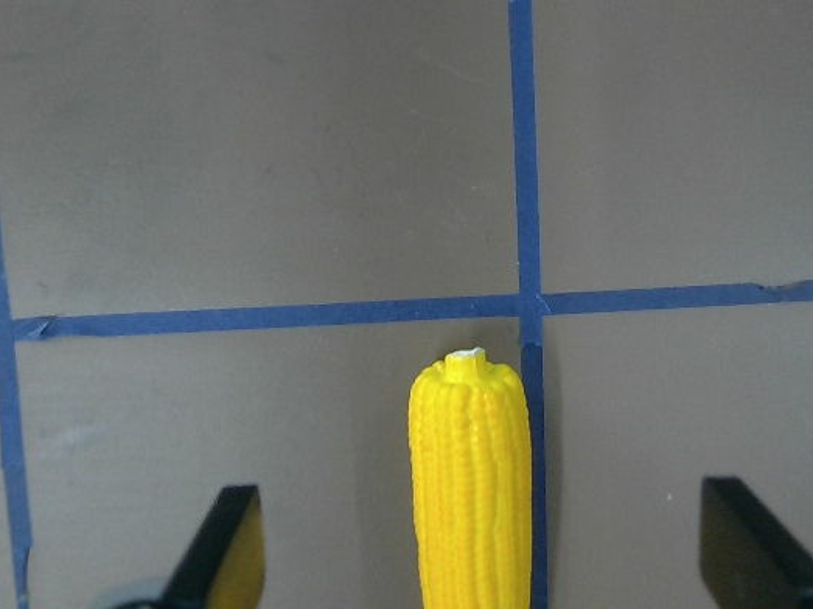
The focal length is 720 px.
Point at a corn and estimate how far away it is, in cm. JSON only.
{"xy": [470, 431], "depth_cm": 28.3}
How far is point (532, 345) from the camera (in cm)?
32.6
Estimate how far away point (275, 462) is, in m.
0.329
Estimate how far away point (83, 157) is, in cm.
31.3
